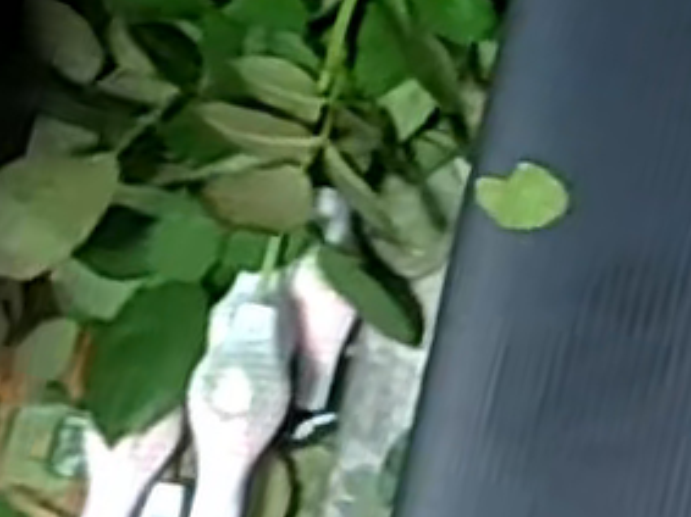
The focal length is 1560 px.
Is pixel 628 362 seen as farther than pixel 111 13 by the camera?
No

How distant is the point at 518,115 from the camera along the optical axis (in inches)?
16.81

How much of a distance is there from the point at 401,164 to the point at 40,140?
0.132 meters

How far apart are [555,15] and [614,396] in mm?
107

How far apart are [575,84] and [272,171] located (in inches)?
5.64

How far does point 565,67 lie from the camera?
42.1cm

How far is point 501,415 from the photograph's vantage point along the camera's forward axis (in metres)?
0.418

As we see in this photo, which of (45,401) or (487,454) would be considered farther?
(45,401)

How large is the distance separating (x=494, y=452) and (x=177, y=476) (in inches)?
8.02

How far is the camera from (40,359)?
62.9 centimetres

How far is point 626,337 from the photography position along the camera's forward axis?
0.405m

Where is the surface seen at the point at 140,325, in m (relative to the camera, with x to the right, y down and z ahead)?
(-0.073, 0.024, 0.584)

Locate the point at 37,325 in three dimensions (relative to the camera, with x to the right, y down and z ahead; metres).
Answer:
(-0.117, 0.025, 0.627)

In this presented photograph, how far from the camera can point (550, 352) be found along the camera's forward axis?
412 millimetres

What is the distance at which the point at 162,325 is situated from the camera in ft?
1.908

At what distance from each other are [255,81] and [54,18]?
8.8 centimetres

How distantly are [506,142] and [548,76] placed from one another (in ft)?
0.071

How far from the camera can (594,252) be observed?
16.13 inches

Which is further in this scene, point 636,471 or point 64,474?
point 64,474

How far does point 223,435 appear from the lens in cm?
54.7

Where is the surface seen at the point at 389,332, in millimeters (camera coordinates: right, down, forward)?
(17, 27, 582)
